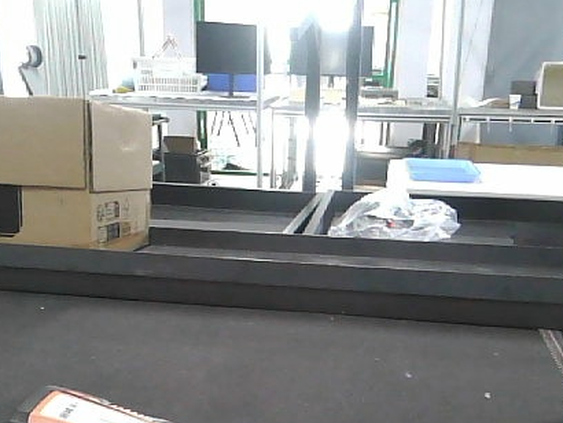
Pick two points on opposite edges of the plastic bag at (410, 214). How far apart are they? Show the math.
True span ≈ 27.7 cm
Edges: (346, 212), (456, 217)
Apparent span = √((456 − 346)² + (217 − 212)²) = 110 px
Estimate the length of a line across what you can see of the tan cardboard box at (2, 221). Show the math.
True span ≈ 8.6 cm
Edges: (2, 241), (4, 187)
Apparent span = √((4 − 2)² + (241 − 187)²) = 54 px
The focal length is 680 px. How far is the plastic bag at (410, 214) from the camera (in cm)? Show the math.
Depth = focal length × true span / apparent span = 680 × 27.7 / 110 = 171.2 cm
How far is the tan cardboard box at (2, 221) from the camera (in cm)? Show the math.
Depth = focal length × true span / apparent span = 680 × 8.6 / 54 = 108.3 cm
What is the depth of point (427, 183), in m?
2.174
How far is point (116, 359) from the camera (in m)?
0.855
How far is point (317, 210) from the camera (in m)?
1.788
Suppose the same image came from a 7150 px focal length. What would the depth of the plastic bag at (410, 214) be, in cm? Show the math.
Depth = focal length × true span / apparent span = 7150 × 27.7 / 110 = 1800.5 cm
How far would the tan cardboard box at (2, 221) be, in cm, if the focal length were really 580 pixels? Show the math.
Depth = focal length × true span / apparent span = 580 × 8.6 / 54 = 92.4 cm
